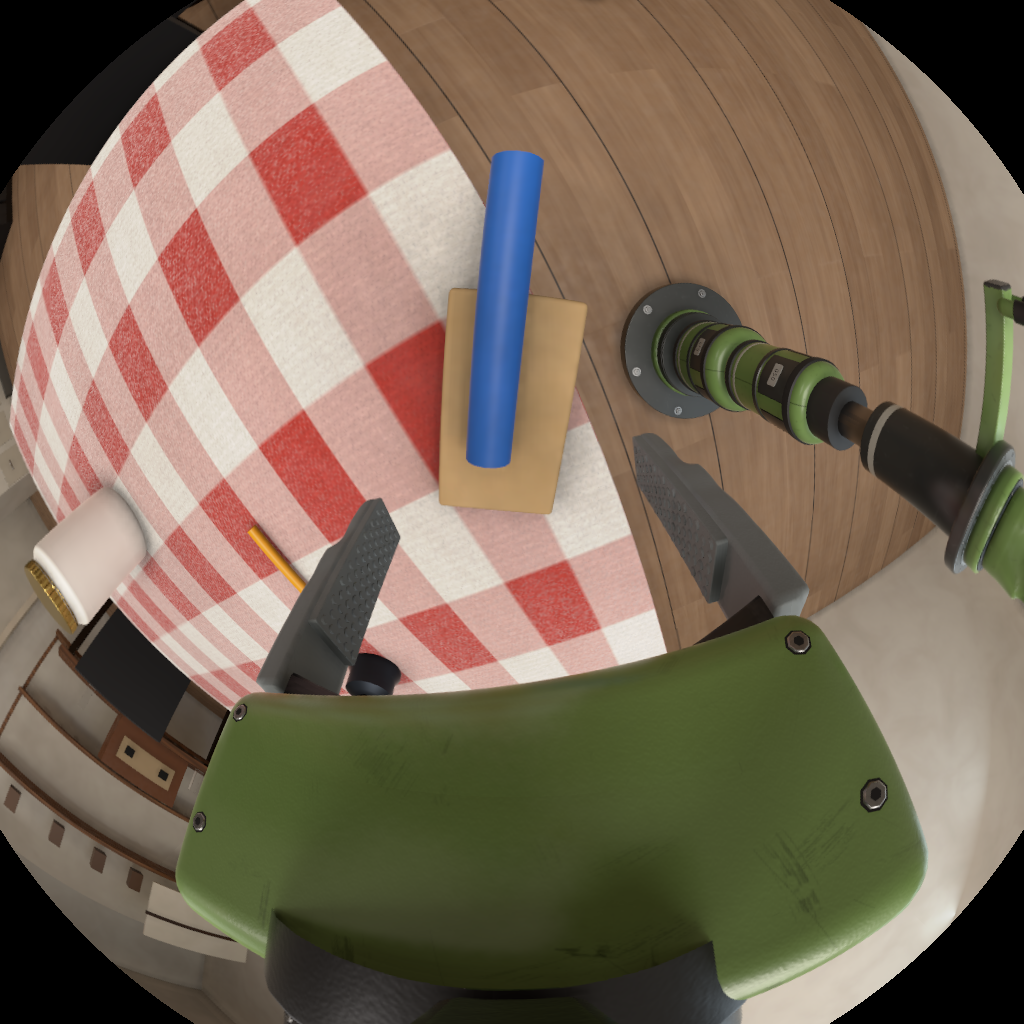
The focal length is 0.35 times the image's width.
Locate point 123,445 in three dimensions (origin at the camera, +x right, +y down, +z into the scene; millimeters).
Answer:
(-524, -90, 280)

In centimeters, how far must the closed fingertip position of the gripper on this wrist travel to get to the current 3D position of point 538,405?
14.1

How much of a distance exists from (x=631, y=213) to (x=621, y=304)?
0.938ft

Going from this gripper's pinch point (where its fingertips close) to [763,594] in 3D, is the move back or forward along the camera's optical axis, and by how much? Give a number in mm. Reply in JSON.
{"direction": "back", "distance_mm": 86}

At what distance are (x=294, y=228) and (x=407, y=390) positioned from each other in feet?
0.602

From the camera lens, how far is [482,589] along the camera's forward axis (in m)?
0.396

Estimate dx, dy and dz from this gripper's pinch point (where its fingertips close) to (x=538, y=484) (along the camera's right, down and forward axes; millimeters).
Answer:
(24, -14, 155)

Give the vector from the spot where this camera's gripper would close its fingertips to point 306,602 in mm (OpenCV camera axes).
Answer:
(-60, 36, -52)

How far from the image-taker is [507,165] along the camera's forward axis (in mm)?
148

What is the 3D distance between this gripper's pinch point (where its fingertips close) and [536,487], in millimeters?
159

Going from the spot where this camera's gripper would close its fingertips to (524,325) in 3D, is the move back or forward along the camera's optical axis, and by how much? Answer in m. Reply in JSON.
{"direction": "forward", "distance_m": 0.068}

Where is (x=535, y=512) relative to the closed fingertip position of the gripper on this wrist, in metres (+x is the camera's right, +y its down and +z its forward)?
(0.022, 0.009, 0.170)

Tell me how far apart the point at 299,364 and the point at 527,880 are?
345 mm

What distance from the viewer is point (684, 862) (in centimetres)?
2.1

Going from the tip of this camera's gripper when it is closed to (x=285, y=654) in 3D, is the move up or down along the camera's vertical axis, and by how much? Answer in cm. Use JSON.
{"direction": "down", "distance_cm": 4.6}

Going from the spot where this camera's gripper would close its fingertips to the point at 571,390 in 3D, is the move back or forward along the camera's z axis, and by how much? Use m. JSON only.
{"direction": "forward", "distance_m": 0.114}

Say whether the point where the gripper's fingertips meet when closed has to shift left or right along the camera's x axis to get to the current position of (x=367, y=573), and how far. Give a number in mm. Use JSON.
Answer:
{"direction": "left", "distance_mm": 50}

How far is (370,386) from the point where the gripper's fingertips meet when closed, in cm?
20.0

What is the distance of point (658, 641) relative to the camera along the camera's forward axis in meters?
0.458

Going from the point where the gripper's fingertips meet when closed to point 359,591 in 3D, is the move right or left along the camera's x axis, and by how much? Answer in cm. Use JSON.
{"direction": "left", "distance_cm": 5.0}
